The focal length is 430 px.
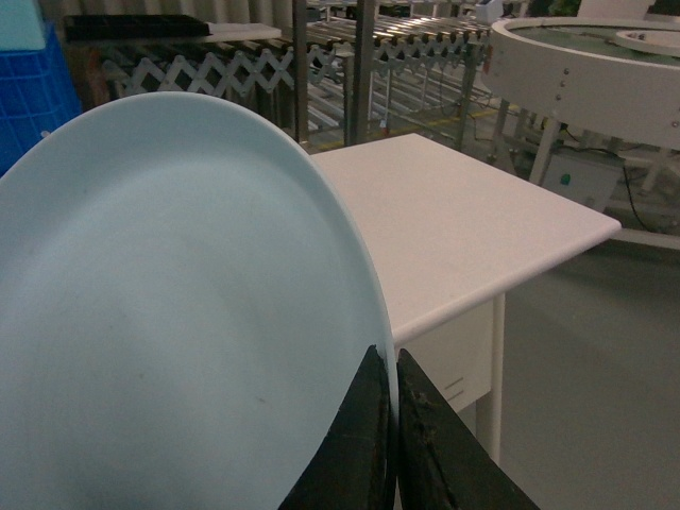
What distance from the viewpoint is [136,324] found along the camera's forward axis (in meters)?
0.139

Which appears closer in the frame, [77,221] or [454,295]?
[77,221]

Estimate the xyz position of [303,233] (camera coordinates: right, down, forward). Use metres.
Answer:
(-0.012, -0.009, 0.119)

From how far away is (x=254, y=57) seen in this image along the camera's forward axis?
171.4cm

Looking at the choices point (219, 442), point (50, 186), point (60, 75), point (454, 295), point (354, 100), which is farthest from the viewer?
point (354, 100)

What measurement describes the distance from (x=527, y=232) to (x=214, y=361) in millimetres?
618

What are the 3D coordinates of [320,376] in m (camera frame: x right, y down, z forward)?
(-0.006, 0.028, 0.107)

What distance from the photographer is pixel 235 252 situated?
0.130m

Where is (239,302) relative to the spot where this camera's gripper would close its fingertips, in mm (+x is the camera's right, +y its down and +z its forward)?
(-41, -11, 26)

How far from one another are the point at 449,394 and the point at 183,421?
31.45 inches

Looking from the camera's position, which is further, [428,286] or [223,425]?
[428,286]

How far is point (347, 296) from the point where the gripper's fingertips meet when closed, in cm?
1.7

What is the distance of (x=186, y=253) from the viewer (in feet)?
0.451

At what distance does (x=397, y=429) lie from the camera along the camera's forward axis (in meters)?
0.085

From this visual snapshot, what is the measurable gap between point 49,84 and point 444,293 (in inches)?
24.57

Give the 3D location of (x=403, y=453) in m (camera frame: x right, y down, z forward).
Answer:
(0.011, 0.037, 0.083)

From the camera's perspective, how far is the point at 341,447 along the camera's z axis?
0.226ft

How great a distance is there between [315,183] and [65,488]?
0.120 metres

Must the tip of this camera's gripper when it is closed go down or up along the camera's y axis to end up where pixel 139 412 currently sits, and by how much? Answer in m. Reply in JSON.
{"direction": "down", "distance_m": 0.023}

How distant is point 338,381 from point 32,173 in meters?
0.127

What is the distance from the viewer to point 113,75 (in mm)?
1471

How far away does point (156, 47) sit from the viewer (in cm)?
157.0

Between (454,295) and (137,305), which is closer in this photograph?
(137,305)

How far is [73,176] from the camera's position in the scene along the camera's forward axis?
147 millimetres

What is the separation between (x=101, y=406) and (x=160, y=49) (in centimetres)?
177.2

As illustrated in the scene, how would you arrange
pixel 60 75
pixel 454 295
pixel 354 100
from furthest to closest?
pixel 354 100 → pixel 60 75 → pixel 454 295

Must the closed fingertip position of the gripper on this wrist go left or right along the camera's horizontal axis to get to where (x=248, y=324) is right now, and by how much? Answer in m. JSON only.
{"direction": "left", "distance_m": 0.038}
